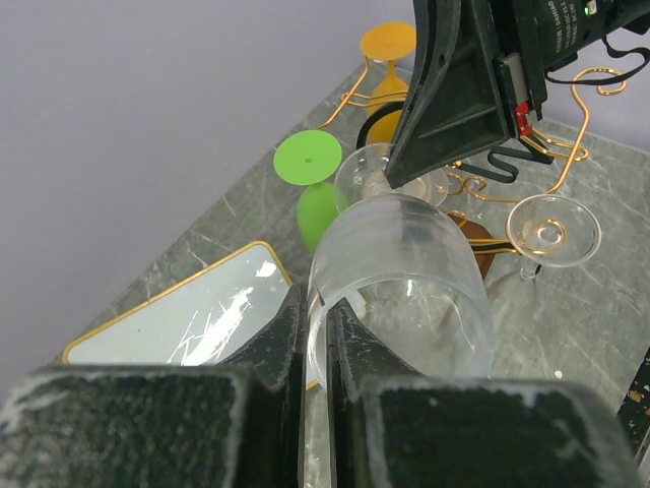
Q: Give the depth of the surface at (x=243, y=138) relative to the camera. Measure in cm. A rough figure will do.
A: 75 cm
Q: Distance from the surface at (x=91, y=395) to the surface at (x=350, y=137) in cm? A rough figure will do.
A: 81 cm
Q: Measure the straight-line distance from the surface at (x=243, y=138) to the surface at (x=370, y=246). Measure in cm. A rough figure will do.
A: 64 cm
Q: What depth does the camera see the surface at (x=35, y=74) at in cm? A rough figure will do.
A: 45 cm
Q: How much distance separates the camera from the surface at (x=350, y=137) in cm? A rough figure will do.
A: 80 cm
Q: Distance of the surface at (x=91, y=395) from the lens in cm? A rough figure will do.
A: 3 cm
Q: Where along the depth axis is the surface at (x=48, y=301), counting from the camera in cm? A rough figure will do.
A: 61 cm
